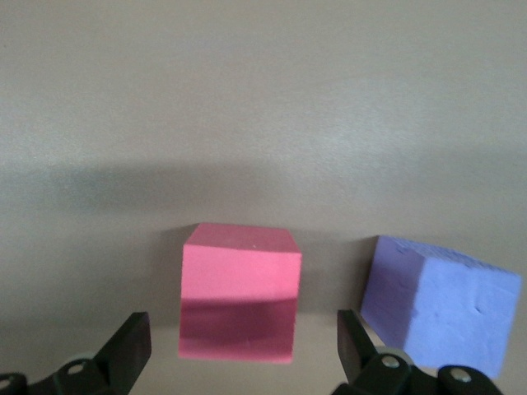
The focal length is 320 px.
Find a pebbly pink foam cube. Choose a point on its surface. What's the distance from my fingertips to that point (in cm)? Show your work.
Where the fingertips would meet: pixel (244, 314), depth ≈ 16.4 cm
Pebbly pink foam cube: pixel (240, 277), depth ≈ 15.9 cm
Ahead = object depth − fingertip depth = 15.9 − 16.4 = -0.5 cm
Right of the fingertips ≈ -0.1 cm
Down from the fingertips ≈ -2.0 cm
Distance = √(ahead² + right² + down²) = √((-0.5)² + (-0.1)² + (-2.0)²) = 2.1 cm
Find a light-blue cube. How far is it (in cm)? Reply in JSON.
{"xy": [440, 304], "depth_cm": 16.8}
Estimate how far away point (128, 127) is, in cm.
20.4
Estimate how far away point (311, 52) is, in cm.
20.6
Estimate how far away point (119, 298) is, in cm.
21.5
